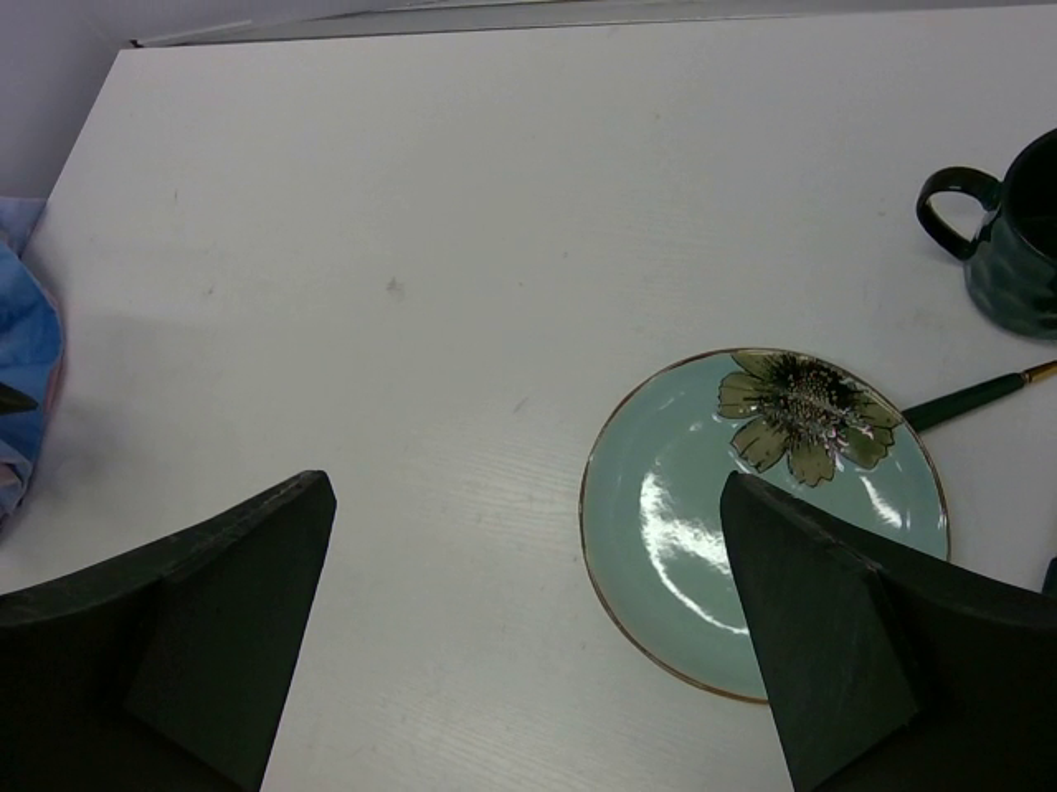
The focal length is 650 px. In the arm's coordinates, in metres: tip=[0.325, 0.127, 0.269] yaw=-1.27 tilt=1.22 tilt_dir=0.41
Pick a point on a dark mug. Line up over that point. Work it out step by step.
Dark mug: at (1011, 256)
Where the gripper would land: (665, 572)
Error right in the image ≈ 0.192 m
Error up in the image ≈ 0.143 m
Image right, in the arm's axes = (cos(yaw), sin(yaw)) = (cos(-1.27), sin(-1.27)) = (0.296, -0.955)
Image up, in the arm's axes = (-sin(yaw), cos(yaw)) = (0.955, 0.296)
Move = error right × image right + error up × image up = 0.192 × (0.296, -0.955) + 0.143 × (0.955, 0.296) = (0.193, -0.141) m
Target = tip + move = (0.325, 0.127) + (0.193, -0.141) = (0.518, -0.014) m
Length of the move = √(0.193² + (-0.141)²) = 0.239 m
Lined up before the move (within 0.02 m)? 0.239 ≥ 0.02, so no
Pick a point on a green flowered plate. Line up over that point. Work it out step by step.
Green flowered plate: at (780, 416)
Where the gripper would land: (665, 572)
Error right in the image ≈ 0.076 m
Error up in the image ≈ 0.086 m
Image right, in the arm's axes = (cos(yaw), sin(yaw)) = (cos(-1.27), sin(-1.27)) = (0.296, -0.955)
Image up, in the arm's axes = (-sin(yaw), cos(yaw)) = (0.955, 0.296)
Move = error right × image right + error up × image up = 0.076 × (0.296, -0.955) + 0.086 × (0.955, 0.296) = (0.105, -0.047) m
Target = tip + move = (0.325, 0.127) + (0.105, -0.047) = (0.430, 0.080) m
Length of the move = √(0.105² + (-0.047)²) = 0.115 m
Lined up before the move (within 0.02 m)? 0.115 ≥ 0.02, so no
